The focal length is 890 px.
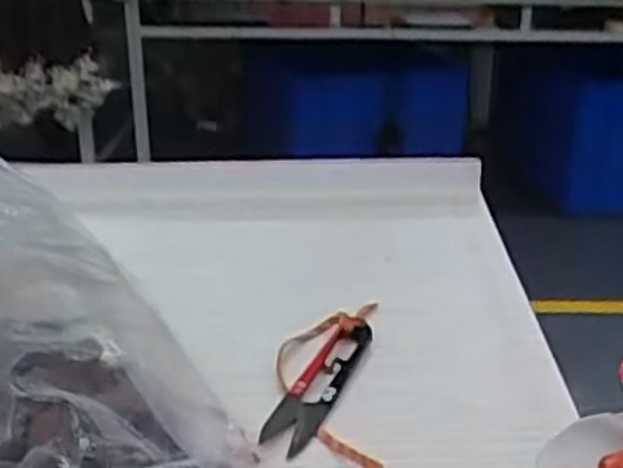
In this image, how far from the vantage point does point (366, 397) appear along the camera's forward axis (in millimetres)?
416

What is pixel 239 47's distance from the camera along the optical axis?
2.89m

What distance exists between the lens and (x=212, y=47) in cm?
284.0

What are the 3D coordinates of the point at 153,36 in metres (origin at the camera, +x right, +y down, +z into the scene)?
(-0.468, -0.583, 2.691)

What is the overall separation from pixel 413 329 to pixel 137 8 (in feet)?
7.19

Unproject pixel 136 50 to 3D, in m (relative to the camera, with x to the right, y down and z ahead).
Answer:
(-0.526, -0.548, 2.725)

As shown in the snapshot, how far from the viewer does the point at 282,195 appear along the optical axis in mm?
650

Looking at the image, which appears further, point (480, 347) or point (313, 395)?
point (480, 347)

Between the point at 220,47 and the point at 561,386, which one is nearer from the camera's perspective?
the point at 561,386

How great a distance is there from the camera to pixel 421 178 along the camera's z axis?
2.121 feet

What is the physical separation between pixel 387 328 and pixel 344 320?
0.093ft

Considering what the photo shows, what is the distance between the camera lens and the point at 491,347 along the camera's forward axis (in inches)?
18.03

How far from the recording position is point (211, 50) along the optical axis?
285.4 cm

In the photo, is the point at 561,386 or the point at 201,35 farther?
the point at 201,35

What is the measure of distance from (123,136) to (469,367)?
242.1 cm

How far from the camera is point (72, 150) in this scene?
8.712ft

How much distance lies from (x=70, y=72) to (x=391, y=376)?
7.115 ft

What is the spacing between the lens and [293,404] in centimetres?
40.3

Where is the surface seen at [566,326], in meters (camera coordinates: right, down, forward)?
(0.672, 0.245, 2.326)

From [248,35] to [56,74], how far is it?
0.67 meters

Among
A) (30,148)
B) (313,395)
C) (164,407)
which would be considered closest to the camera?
(164,407)

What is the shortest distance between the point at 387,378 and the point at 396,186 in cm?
23.9

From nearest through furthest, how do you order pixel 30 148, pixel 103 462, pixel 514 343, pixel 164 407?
pixel 103 462
pixel 164 407
pixel 514 343
pixel 30 148
